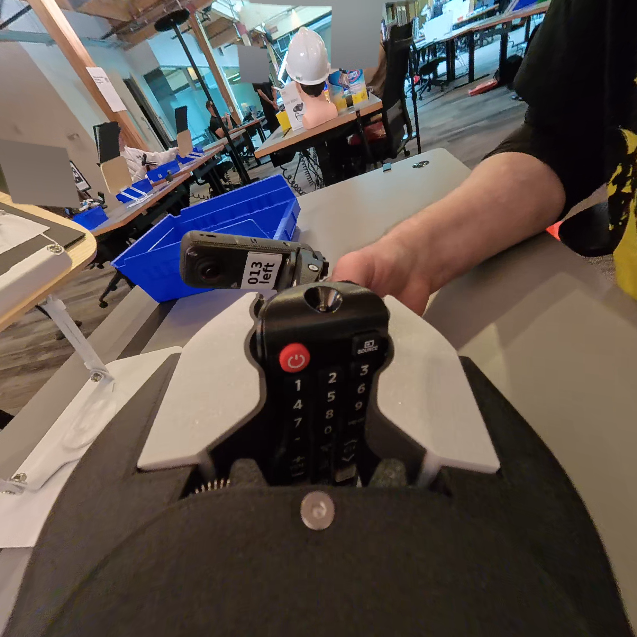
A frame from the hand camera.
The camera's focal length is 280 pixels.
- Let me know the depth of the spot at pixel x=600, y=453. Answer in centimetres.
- 16.7 centimetres or so.
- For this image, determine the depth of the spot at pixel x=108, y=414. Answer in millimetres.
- Maybe 333 millimetres.
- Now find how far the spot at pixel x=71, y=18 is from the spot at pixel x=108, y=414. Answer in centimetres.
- Looks like 766.0 centimetres.
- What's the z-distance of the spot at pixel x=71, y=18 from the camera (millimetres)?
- I'd estimate 4599 millimetres.
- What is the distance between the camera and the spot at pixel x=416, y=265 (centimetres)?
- The depth is 24.6 centimetres.
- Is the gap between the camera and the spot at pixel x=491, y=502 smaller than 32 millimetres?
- No.
